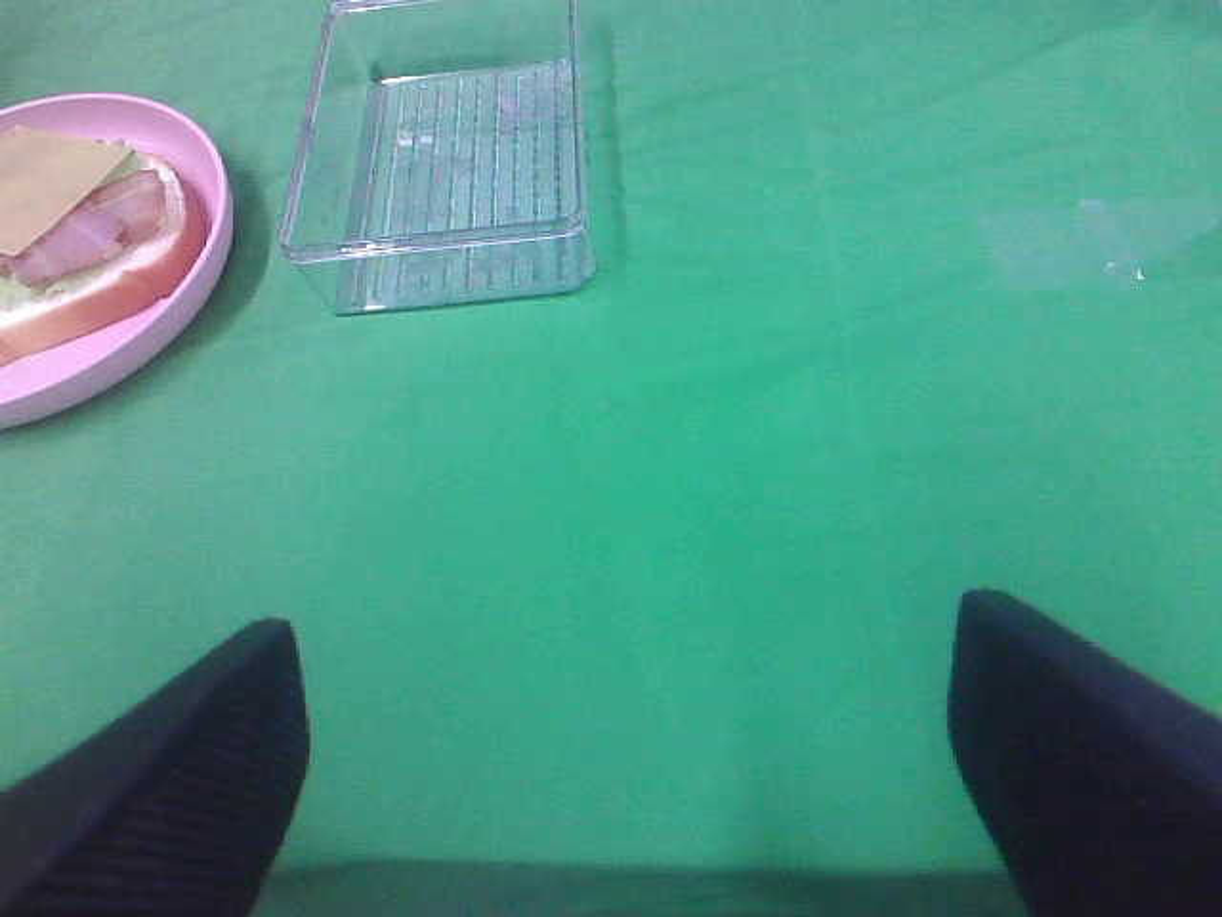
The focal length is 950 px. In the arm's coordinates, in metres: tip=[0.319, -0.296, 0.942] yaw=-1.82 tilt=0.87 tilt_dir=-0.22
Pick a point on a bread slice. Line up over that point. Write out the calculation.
Bread slice: at (142, 276)
Spot straight below the gripper: (623, 842)
Error right in the image ≈ -0.218 m
Error up in the image ≈ 0.245 m
Image right, in the arm's axes = (cos(yaw), sin(yaw)) = (cos(-1.82), sin(-1.82)) = (-0.247, -0.969)
Image up, in the arm's axes = (-sin(yaw), cos(yaw)) = (0.969, -0.247)
Move = error right × image right + error up × image up = -0.218 × (-0.247, -0.969) + 0.245 × (0.969, -0.247) = (0.291, 0.151) m
New position = tip + move = (0.319, -0.296) + (0.291, 0.151) = (0.610, -0.145) m
Distance to move = √(0.291² + 0.151²) = 0.328 m
Lined up before the move (within 0.02 m)? 0.328 ≥ 0.02, so no
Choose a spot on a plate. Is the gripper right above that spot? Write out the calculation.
Plate: at (62, 377)
Spot straight below the gripper: (623, 842)
Error right in the image ≈ -0.231 m
Error up in the image ≈ 0.181 m
Image right, in the arm's axes = (cos(yaw), sin(yaw)) = (cos(-1.82), sin(-1.82)) = (-0.247, -0.969)
Image up, in the arm's axes = (-sin(yaw), cos(yaw)) = (0.969, -0.247)
Move = error right × image right + error up × image up = -0.231 × (-0.247, -0.969) + 0.181 × (0.969, -0.247) = (0.232, 0.179) m
New position = tip + move = (0.319, -0.296) + (0.232, 0.179) = (0.551, -0.117) m
Distance to move = √(0.232² + 0.179²) = 0.293 m
Lined up (within 0.02 m)? 0.293 ≥ 0.02, so no
